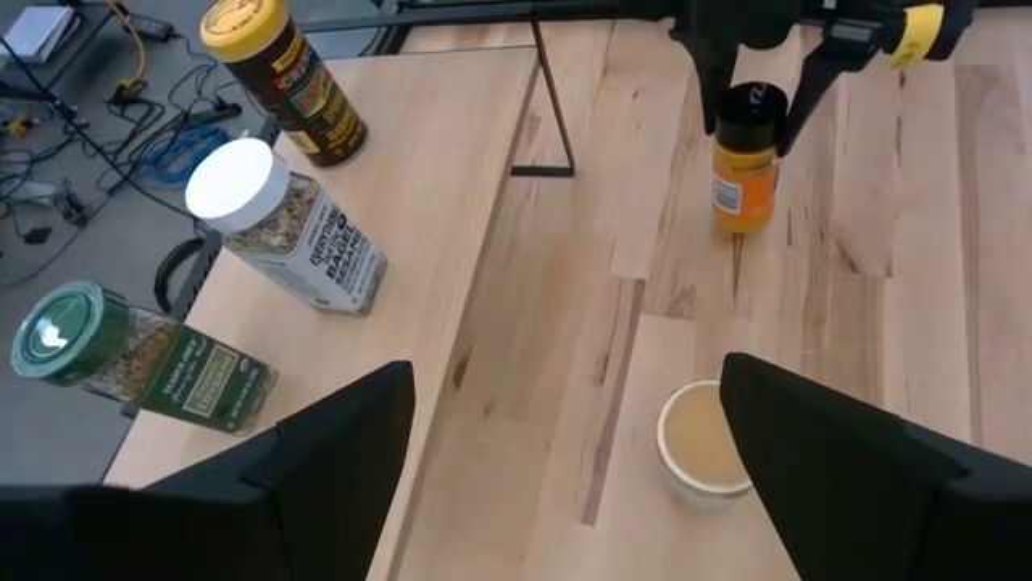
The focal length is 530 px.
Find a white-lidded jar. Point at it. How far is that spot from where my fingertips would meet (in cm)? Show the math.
Where the fingertips would meet: at (568, 387), depth: about 11.0 cm
White-lidded jar: at (284, 226), depth: about 24.3 cm
Forward = object depth - fingertip depth = 24.3 - 11.0 = 13.3 cm
Right of the fingertips: about -12.0 cm
Down from the fingertips: about -5.1 cm
Total distance = sqrt(forward^2 + right^2 + down^2) = sqrt(13.3^2 + (-12.0)^2 + (-5.1)^2) = 18.6 cm
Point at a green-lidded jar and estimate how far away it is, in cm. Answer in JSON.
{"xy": [99, 344], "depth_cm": 21.5}
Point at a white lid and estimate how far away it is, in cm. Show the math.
Position in the image: (237, 184)
Edge pixels: (203, 220), (272, 151)
Apparent span = sqrt((272 - 203)^2 + (220 - 151)^2) = 98 px
Real span: about 4.2 cm
Distance from the camera = focal length * real span / apparent span = 530 * 4.2 / 98 = 22.7 cm
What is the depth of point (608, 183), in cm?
49.1
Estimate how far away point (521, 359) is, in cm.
43.4
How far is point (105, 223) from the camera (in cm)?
181.8
